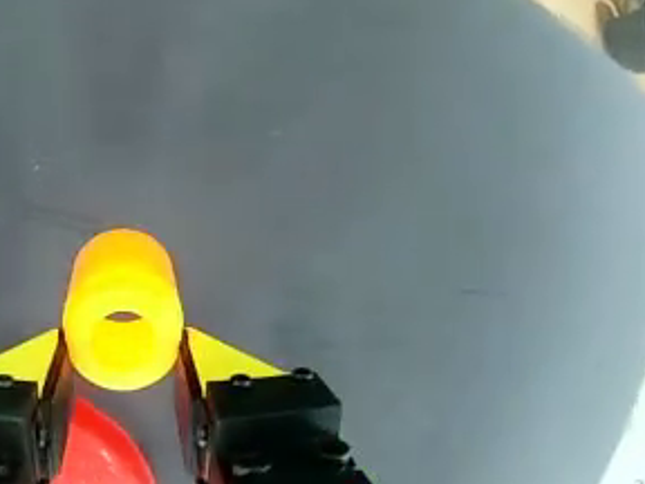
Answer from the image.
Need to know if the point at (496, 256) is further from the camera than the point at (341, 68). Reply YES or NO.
YES

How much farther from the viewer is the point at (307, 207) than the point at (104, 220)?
about 37mm

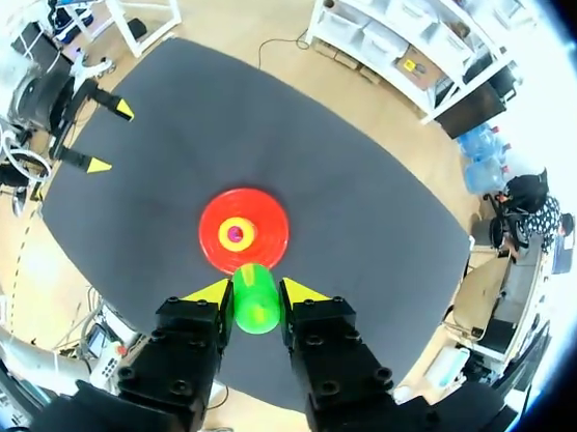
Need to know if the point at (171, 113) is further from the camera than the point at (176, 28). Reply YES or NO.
NO

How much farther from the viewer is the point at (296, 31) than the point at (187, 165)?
about 894mm

